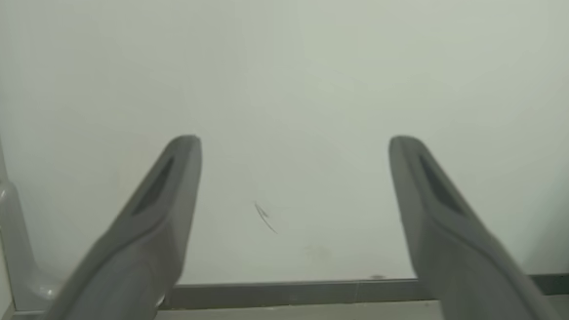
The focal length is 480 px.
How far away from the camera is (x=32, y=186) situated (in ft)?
2.07

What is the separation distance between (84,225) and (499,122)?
58.2 centimetres

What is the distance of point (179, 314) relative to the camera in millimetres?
743

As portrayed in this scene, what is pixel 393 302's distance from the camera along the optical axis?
0.79m

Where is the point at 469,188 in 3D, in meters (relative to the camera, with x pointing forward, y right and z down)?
(0.701, 0.273, 0.042)

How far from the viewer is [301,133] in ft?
2.06

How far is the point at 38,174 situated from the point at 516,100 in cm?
63.3

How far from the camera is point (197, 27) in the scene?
540 mm

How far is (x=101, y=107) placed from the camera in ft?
1.91

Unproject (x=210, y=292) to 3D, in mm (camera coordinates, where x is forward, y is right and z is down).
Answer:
(757, -108, 195)

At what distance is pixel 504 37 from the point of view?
1.893 ft

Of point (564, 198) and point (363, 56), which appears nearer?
point (363, 56)

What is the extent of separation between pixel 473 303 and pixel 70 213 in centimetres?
66.8

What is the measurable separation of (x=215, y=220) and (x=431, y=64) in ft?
1.19

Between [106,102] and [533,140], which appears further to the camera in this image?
[533,140]

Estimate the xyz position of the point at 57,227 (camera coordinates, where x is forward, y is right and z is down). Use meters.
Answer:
(0.671, -0.303, 0.090)

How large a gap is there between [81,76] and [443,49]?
440mm

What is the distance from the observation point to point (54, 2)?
1.669ft

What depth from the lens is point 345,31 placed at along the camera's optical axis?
0.56 metres

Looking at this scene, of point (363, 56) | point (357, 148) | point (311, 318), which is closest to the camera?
point (363, 56)

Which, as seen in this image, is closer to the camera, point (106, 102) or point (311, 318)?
point (106, 102)

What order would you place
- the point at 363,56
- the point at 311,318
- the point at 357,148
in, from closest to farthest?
the point at 363,56
the point at 357,148
the point at 311,318

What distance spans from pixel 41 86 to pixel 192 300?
380 mm
